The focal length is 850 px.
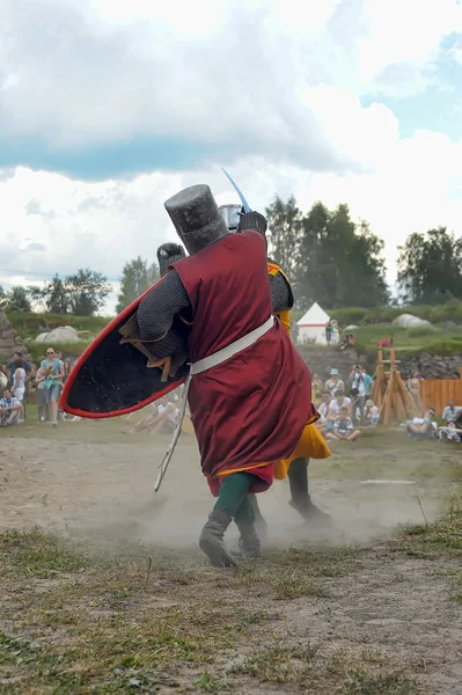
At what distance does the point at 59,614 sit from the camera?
3.28 m

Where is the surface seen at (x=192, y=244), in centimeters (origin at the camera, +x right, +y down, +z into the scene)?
(-20, -55, 455)

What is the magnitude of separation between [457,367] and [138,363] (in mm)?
22015

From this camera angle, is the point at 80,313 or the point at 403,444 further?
the point at 80,313

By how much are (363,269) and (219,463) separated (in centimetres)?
5937

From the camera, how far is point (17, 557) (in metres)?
4.41

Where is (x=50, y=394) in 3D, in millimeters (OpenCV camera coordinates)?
(-3141, 816, 14867)

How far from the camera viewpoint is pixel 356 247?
6450 cm

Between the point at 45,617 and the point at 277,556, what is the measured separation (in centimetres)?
167

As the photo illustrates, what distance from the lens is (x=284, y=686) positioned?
2.49 metres

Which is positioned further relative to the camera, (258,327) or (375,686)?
(258,327)

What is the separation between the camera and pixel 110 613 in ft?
10.9

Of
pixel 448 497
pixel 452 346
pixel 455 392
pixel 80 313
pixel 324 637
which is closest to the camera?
pixel 324 637

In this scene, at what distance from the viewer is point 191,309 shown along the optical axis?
4.50 meters

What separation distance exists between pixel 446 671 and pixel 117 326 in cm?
262

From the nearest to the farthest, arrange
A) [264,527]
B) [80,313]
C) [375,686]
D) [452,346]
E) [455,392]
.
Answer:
[375,686] < [264,527] < [455,392] < [452,346] < [80,313]

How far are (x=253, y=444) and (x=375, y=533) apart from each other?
4.34 ft

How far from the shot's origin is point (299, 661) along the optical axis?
268 centimetres

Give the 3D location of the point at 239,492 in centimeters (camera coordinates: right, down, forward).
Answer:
(4, 76, 446)

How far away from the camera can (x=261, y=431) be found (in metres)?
4.50

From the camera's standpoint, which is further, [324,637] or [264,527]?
[264,527]

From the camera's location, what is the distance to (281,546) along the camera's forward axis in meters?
5.03

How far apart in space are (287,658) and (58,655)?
0.73 metres
